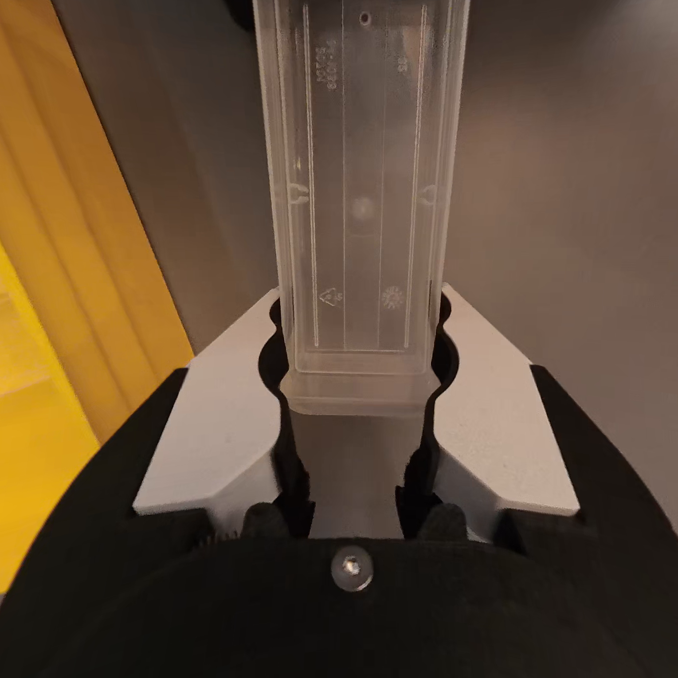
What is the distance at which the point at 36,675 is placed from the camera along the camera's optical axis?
1.95 inches

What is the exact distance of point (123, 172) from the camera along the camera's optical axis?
0.19 metres

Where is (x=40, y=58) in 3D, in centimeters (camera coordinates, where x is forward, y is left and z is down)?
(15.0, 12.2, -11.6)

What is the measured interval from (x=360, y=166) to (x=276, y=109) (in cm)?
3.3

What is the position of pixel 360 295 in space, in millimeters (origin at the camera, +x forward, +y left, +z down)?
(147, -10, -18)

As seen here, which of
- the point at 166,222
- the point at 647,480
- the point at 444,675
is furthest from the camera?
the point at 647,480

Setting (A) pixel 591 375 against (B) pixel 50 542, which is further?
(A) pixel 591 375

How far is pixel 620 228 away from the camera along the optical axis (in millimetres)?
184

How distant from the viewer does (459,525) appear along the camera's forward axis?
0.06m

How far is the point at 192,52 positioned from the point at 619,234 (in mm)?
244

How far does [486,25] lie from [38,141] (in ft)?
0.67

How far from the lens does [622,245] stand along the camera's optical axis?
7.32 inches

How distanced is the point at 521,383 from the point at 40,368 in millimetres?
253

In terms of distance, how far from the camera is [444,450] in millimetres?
70

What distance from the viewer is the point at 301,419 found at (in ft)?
0.73

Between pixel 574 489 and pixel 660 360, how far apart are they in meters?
0.20

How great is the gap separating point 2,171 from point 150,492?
11.2cm

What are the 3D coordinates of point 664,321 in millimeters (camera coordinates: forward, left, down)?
(195, -191, -10)

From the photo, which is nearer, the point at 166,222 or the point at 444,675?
the point at 444,675

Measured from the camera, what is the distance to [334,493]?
23.3 cm

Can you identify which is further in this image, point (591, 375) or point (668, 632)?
point (591, 375)

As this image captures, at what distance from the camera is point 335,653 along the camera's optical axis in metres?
0.04

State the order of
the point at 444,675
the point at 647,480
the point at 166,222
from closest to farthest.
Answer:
the point at 444,675, the point at 166,222, the point at 647,480
